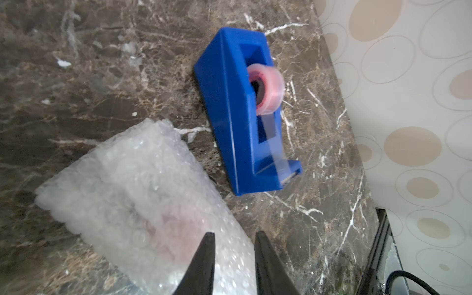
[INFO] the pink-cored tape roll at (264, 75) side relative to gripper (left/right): right
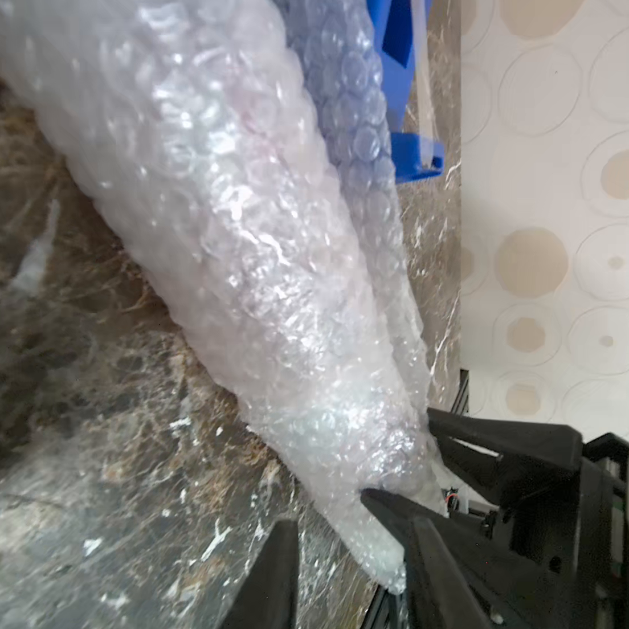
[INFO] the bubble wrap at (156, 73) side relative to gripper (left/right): left
